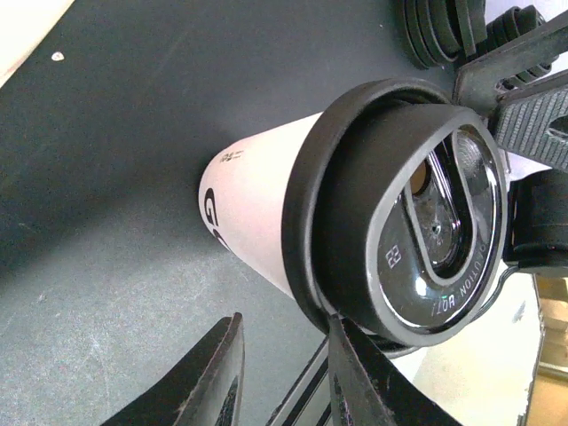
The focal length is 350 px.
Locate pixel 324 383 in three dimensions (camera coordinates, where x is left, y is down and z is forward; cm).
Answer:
(-2.8, 12.2, 25.2)

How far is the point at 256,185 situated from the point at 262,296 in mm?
116

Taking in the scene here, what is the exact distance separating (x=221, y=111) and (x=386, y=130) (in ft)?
0.422

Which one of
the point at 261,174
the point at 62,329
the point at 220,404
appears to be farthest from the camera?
the point at 62,329

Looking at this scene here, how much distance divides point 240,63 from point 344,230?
0.158 m

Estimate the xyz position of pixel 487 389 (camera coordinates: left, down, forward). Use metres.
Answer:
(-0.296, 0.254, 0.503)

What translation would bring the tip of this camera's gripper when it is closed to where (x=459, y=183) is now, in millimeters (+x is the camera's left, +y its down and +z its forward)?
(-55, -43, 16)

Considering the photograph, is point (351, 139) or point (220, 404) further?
point (351, 139)

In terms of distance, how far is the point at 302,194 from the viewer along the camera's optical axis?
91mm

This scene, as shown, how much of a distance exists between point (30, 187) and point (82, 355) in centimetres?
7.3

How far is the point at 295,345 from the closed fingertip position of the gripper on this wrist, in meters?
0.149

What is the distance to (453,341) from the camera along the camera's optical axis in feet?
1.369

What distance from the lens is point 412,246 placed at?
100mm

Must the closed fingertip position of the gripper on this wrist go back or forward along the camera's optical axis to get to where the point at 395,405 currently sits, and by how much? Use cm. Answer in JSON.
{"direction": "back", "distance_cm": 4.3}

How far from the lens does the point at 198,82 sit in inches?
7.37

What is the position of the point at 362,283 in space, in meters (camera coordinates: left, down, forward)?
(-0.019, 0.017, 0.085)

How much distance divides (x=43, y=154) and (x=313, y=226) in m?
0.117

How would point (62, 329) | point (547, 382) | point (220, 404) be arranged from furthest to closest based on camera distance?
point (547, 382), point (62, 329), point (220, 404)

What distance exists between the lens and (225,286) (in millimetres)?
197

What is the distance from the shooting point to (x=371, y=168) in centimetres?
8.6

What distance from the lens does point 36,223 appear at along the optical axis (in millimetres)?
136

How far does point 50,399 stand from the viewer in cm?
13.8

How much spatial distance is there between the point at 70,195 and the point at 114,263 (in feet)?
0.114

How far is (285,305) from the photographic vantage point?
0.228 m

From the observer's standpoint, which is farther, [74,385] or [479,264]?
[74,385]

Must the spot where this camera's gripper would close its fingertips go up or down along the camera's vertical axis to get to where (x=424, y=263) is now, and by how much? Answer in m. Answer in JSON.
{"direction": "up", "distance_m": 0.019}

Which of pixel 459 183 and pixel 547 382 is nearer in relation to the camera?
pixel 459 183
